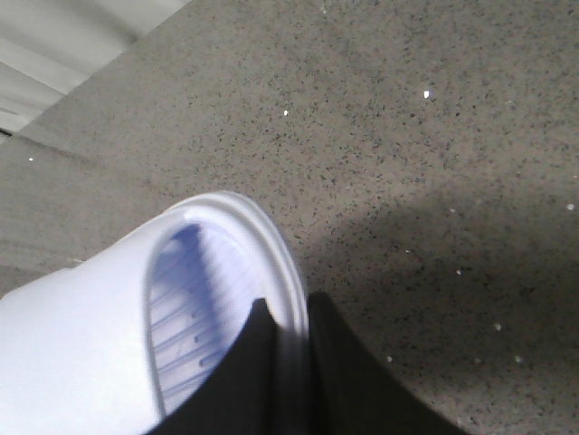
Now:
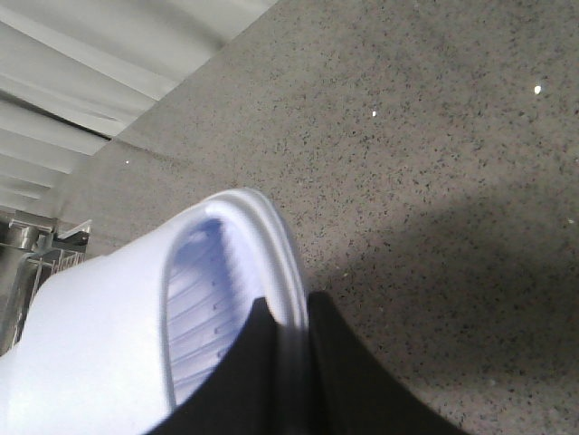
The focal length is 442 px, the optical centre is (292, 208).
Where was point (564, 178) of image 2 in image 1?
[446, 172]
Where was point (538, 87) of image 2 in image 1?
[427, 92]
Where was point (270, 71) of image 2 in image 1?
[186, 67]
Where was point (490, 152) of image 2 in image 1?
[387, 150]
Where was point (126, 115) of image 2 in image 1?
[29, 109]
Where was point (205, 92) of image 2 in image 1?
[117, 87]
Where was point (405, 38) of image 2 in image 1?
[314, 42]
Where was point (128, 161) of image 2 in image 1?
[31, 159]
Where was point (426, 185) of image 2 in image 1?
[332, 180]
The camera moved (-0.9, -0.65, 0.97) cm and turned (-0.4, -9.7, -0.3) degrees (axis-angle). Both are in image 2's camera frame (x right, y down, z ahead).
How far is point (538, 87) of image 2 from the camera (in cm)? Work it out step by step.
Same point in image 1: (427, 92)
Lens distortion: small
Without the rotation = (427, 92) rotated by (0.4, 9.7, 0.3) degrees = (515, 81)
Parallax in x = 515 - 538 = -23 px
Pixels from centre = 515 - 292 = 223 px
Depth = (focal length * move right - pixels from centre * move ahead) / parallax = (442 * (-0.9) - 223 * 0.97) / (-23) = (-397.8 - 216.31) / (-23) = -614.11 / (-23) = 26.7 cm
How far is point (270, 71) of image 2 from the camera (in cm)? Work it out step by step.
Same point in image 1: (186, 67)
Lens distortion: small
Without the rotation = (186, 67) rotated by (0.4, 9.7, 0.3) degrees = (263, 67)
Parallax in x = 263 - 270 = -7 px, too small to triangulate
Depth by eye ≈ 53.2 cm
